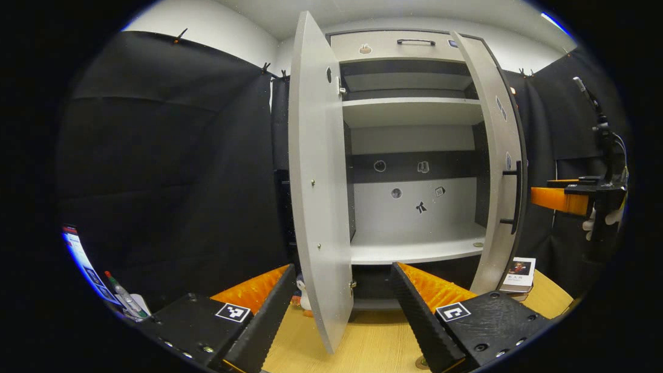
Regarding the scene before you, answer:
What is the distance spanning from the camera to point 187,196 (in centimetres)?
65.9

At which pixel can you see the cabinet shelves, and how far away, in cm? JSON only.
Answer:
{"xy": [411, 112], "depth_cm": 47.7}

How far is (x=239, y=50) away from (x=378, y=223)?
174.0 cm

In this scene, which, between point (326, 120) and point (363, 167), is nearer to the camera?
point (326, 120)

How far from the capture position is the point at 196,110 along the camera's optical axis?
62.1 cm

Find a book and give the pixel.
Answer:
(518, 266)

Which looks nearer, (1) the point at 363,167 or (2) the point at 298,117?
(2) the point at 298,117

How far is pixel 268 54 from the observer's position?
1404mm

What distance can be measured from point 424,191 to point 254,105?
98.7 centimetres

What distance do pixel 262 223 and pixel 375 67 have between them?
1.01m

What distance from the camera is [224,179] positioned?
832mm

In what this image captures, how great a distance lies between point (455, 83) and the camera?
0.48 m

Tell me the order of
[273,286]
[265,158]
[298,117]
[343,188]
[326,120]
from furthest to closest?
[265,158] → [343,188] → [326,120] → [298,117] → [273,286]

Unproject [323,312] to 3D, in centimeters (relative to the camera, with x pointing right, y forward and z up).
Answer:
(-1.7, 23.0, -20.8)

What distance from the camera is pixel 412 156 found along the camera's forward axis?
0.64 m

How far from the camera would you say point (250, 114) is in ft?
3.08

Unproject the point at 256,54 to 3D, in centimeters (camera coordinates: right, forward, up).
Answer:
(-70.9, 126.6, 132.8)

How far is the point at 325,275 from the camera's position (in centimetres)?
25.9

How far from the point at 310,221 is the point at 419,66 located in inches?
21.06
